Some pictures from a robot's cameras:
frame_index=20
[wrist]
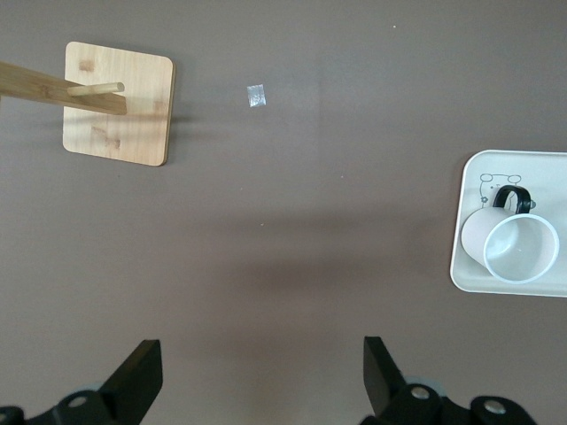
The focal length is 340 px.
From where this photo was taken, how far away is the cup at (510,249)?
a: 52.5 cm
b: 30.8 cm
a
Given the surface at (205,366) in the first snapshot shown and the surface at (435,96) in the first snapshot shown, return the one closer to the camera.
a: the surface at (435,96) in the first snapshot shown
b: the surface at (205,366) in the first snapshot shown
a
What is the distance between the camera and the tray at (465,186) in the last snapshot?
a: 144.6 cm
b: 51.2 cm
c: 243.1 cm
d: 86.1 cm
b
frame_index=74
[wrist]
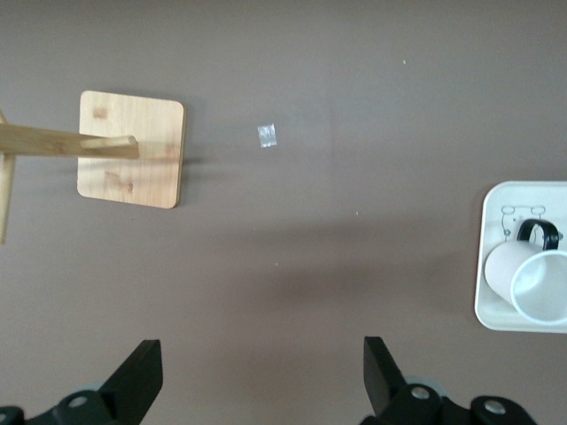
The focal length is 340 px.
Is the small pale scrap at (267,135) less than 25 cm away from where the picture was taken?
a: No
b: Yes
a
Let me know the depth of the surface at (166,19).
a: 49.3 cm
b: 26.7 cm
a
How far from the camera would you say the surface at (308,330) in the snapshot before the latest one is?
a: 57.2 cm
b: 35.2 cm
a
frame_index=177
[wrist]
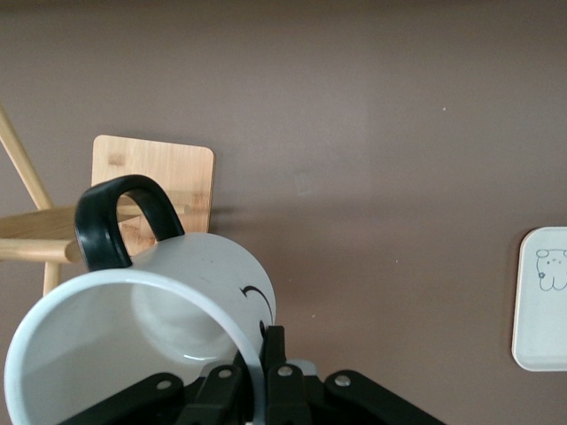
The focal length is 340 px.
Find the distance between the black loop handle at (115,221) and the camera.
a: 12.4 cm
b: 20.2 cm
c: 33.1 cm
a
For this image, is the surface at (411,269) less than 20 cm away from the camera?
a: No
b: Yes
a
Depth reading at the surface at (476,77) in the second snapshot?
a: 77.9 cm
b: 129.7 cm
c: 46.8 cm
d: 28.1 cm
c
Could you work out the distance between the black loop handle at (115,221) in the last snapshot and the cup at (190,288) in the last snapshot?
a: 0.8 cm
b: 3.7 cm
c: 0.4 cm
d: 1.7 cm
b
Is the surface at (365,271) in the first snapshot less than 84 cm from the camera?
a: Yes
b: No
a
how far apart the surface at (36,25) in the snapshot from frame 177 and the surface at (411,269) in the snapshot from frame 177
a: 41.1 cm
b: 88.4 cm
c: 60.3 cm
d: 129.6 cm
c
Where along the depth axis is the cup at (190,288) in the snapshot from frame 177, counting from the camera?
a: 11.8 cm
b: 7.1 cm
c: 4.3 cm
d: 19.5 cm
a
